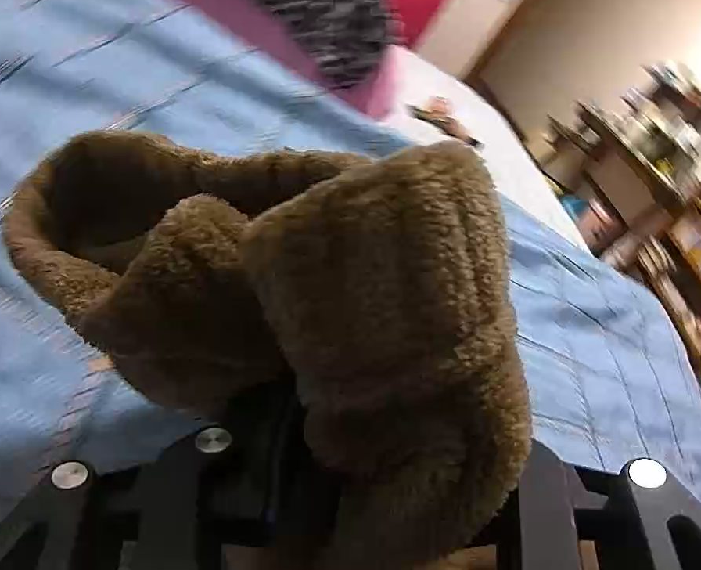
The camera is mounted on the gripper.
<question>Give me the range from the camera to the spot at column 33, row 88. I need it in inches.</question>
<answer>Looks like 14.4in.</answer>
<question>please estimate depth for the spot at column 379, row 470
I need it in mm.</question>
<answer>It's 74mm away.</answer>
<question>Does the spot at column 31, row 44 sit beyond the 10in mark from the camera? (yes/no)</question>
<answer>yes</answer>
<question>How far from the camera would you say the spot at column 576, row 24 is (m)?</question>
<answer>Roughly 4.161m.</answer>
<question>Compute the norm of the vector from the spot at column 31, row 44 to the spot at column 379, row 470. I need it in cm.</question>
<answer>Roughly 57.6cm.</answer>
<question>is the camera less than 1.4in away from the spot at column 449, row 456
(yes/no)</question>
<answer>no</answer>
